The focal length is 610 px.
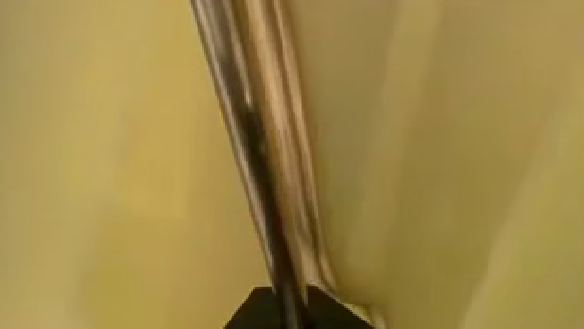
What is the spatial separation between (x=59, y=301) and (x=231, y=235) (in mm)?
61

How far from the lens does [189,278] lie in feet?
0.564

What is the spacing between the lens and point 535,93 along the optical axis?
0.150 meters

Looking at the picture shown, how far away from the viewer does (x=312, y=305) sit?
0.314 ft

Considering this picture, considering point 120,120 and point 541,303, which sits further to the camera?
point 120,120

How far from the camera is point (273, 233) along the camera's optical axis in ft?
0.513

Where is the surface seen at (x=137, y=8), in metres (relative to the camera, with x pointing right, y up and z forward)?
(-0.044, 0.044, 0.170)

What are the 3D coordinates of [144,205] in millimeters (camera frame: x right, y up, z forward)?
(-43, -12, 175)

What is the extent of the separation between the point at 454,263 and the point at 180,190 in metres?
0.076

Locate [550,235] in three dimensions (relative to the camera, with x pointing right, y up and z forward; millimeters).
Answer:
(61, -17, 151)

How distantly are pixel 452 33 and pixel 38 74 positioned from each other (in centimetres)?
11.6

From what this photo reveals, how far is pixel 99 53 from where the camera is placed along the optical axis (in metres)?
0.174

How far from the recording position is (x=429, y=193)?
0.156 m

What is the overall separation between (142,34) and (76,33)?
2.1 cm

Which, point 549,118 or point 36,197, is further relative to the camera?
point 36,197

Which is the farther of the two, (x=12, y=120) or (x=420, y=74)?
(x=12, y=120)

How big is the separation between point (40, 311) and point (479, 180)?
133mm

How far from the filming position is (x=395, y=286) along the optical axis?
0.519ft

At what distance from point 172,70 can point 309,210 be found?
55mm

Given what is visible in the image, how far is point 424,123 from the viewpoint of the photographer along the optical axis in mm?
156

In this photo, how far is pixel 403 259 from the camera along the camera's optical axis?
0.158m
